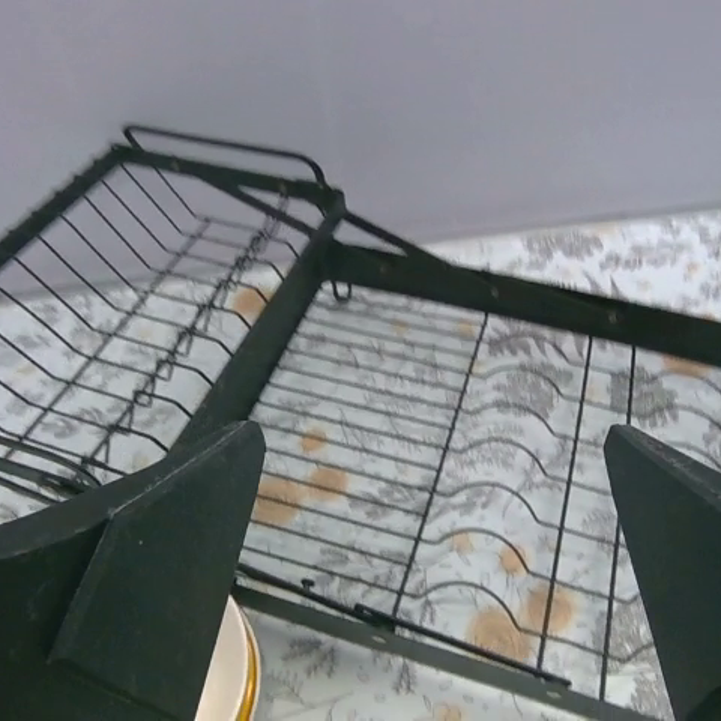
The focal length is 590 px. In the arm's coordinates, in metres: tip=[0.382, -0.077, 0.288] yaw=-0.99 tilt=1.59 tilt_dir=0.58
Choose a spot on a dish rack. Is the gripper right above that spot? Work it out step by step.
Dish rack: pixel (436, 401)
Where the gripper would land: (419, 685)
Error right in the image ≈ 0.007 m
Error up in the image ≈ 0.204 m
Image right, in the arm's axes = (cos(yaw), sin(yaw)) = (cos(-0.99), sin(-0.99)) = (0.549, -0.836)
Image up, in the arm's axes = (-sin(yaw), cos(yaw)) = (0.836, 0.549)
Move = error right * image right + error up * image up = 0.007 * (0.549, -0.836) + 0.204 * (0.836, 0.549) = (0.174, 0.106) m
Target = tip + move = (0.382, -0.077) + (0.174, 0.106) = (0.556, 0.029) m
Distance to move = sqrt(0.174^2 + 0.106^2) = 0.204 m
Lined up (within 0.02 m)? 0.204 >= 0.02, so no
